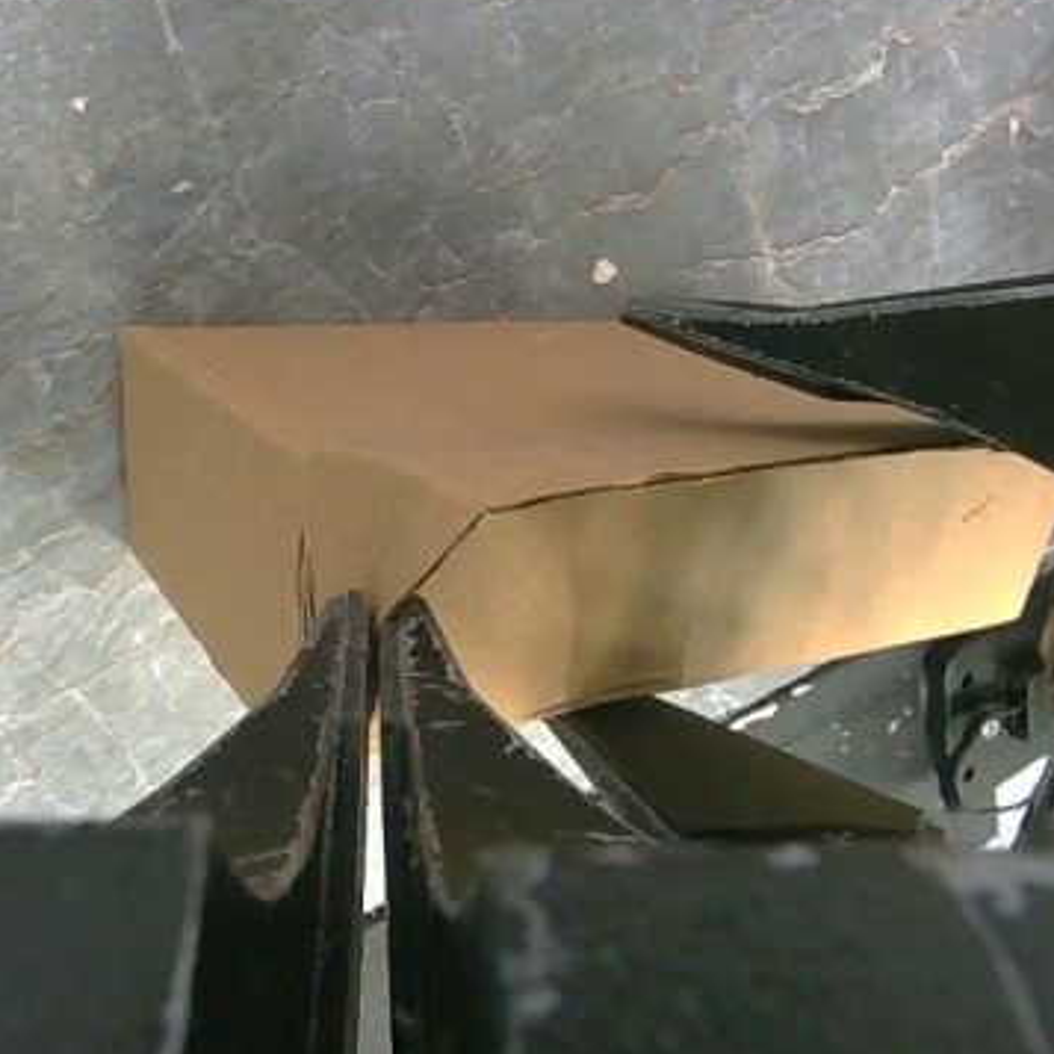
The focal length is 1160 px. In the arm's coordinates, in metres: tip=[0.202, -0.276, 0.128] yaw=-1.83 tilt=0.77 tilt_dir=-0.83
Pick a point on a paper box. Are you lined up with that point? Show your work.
Paper box: at (609, 509)
Where the gripper would land if lowered vertically: (268, 556)
Gap right in the picture ≈ 0.033 m
Gap up in the picture ≈ 0.012 m
Picture right, in the arm's axes = (cos(yaw), sin(yaw)) = (cos(-1.83), sin(-1.83)) = (-0.256, -0.967)
Picture up, in the arm's axes = (-sin(yaw), cos(yaw)) = (0.967, -0.256)
Move = gap right · picture right + gap up · picture up = 0.033 · (-0.256, -0.967) + 0.012 · (0.967, -0.256) = (0.003, -0.035) m
Goal = tip + move = (0.202, -0.276) + (0.003, -0.035) = (0.205, -0.311) m
Length of the move = √(0.003² + (-0.035)²) = 0.035 m
Lined up (within 0.02 m)? 0.035 ≥ 0.02, so no
